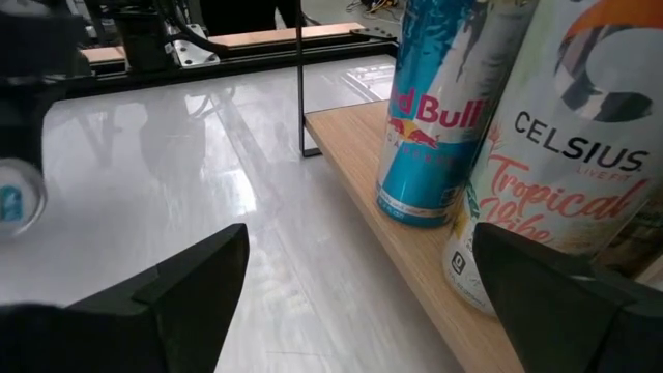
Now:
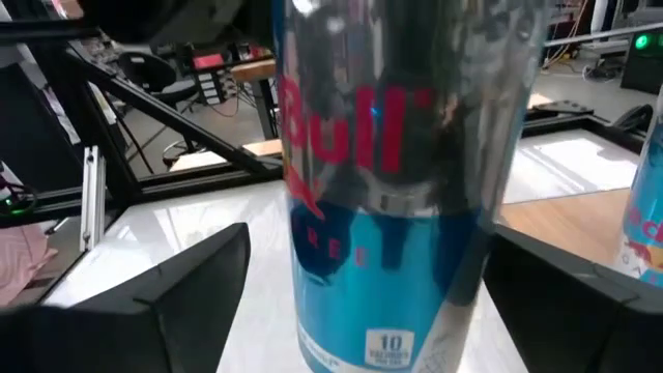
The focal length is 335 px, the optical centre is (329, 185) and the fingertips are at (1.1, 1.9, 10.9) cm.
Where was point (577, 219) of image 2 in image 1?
[369, 121]
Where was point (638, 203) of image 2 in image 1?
[396, 82]
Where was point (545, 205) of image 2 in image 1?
[346, 112]
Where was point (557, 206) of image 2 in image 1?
[355, 112]
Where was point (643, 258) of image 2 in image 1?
[399, 132]
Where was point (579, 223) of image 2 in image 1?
[371, 125]
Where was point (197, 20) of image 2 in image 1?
out of view
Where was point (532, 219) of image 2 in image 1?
[335, 124]
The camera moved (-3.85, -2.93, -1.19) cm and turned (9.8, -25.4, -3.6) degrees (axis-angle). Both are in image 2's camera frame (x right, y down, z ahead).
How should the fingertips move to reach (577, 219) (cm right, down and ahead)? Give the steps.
Same point in image 1: (369, 121)
Lens distortion: small
Corrected for the turn = (369, 121) rotated by (-9.8, 25.4, 3.6) degrees = (541, 182)
Shift in y = 182 - 219 = -37 px
Pixels from centre = 182 - 185 = -3 px
Depth = (focal length × move down - pixels from centre × move ahead) / shift = (335 × (-2.93) - (-3) × (-1.19)) / (-37) = (-981.55 - 3.57) / (-37) = -985.12 / (-37) = 26.6 cm
Right of the camera ≈ 20.0 cm
Down from the camera ≈ 2.7 cm
From the fingertips = (right, down, depth) - fingertips = (20.0, 2.7, 26.6) - (1.1, 1.9, 10.9) = (18.9, 0.8, 15.7) cm
Between the fingers? no
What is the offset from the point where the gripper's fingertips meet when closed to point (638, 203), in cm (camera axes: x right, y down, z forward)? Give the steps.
Same point in image 1: (396, 82)
Lens distortion: small
Corrected for the turn = (396, 82) rotated by (-9.8, 25.4, 3.6) degrees = (578, 138)
Shift in y = 138 - 203 = -65 px
Pixels from centre = 138 - 185 = -47 px
Depth = (focal length × move down - pixels from centre × move ahead) / shift = (335 × (-2.93) - (-47) × (-1.19)) / (-65) = (-981.55 - 55.93) / (-65) = -1037.48 / (-65) = 16.0 cm
Right of the camera ≈ 15.0 cm
Down from the camera ≈ 0.9 cm
From the fingertips = (right, down, depth) - fingertips = (15.0, 0.9, 16.0) - (1.1, 1.9, 10.9) = (13.9, -1.0, 5.1) cm
Between the fingers? no
